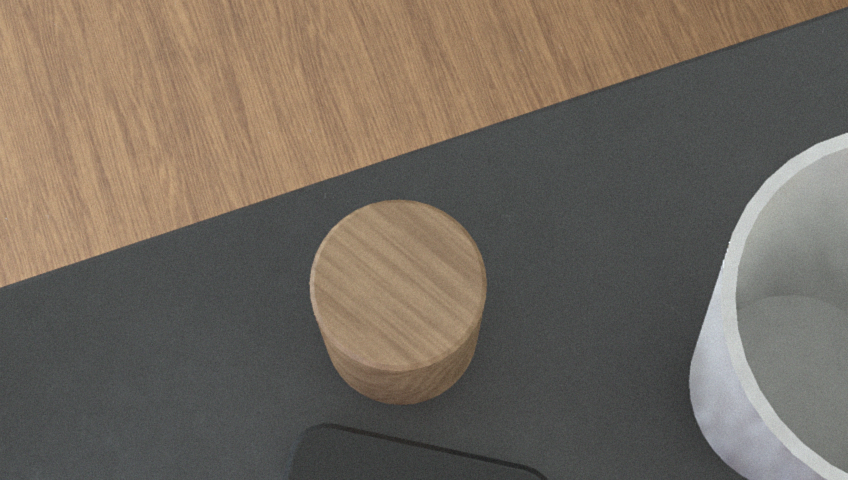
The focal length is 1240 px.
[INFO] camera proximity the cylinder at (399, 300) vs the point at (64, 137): the cylinder at (399, 300)
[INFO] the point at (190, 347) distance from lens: 34.1cm
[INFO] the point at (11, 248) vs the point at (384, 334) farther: the point at (11, 248)
